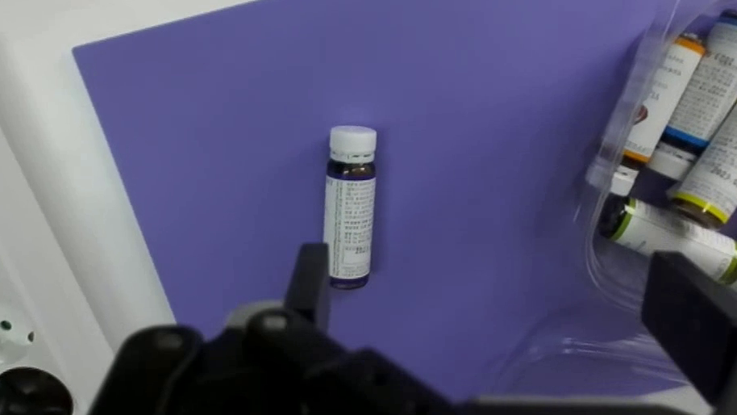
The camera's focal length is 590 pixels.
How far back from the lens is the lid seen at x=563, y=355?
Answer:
0.333 m
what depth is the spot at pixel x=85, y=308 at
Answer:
0.319 m
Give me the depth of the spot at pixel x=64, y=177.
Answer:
0.299 m
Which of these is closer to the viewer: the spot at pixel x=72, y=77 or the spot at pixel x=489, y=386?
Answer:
the spot at pixel x=72, y=77
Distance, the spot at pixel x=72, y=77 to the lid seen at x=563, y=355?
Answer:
0.293 m
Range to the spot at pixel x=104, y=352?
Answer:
0.325 m
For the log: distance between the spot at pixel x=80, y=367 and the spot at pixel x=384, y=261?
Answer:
0.165 m
